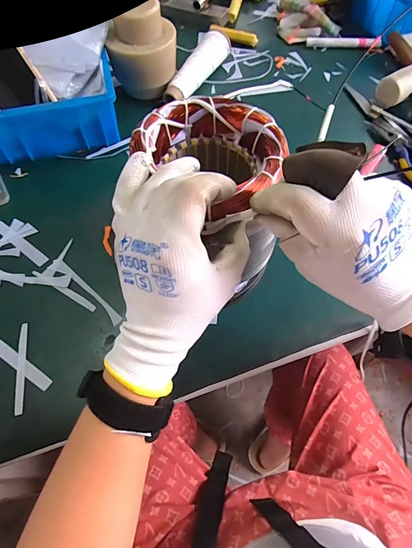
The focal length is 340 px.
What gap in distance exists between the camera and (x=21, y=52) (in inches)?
18.76

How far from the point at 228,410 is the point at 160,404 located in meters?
0.903

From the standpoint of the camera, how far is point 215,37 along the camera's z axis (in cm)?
59.9

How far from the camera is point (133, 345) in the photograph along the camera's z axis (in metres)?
0.234

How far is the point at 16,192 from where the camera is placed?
485mm

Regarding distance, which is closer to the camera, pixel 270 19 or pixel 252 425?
pixel 270 19

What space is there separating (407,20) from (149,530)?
0.966 metres

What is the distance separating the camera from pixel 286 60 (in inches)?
25.27

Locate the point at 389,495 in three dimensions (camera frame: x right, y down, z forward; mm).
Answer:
(249, 302, 459)

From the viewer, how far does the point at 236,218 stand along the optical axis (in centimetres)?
25.0

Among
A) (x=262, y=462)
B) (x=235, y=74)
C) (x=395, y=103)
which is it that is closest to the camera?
(x=395, y=103)

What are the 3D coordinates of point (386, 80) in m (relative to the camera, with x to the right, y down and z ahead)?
(0.298, -0.320, 0.556)

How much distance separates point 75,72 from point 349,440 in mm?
689

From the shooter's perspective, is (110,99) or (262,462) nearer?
(110,99)

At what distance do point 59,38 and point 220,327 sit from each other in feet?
1.526

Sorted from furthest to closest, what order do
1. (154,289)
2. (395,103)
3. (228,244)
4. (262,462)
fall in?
(262,462) → (395,103) → (228,244) → (154,289)

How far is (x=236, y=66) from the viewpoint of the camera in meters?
0.639

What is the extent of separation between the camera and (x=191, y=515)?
0.458m

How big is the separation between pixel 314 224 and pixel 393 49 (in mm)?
660

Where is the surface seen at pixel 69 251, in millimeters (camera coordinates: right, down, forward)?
(-175, -29, 432)

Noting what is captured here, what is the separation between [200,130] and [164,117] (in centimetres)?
4.3

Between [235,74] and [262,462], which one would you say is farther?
[262,462]

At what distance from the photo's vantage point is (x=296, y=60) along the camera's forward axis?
644 mm
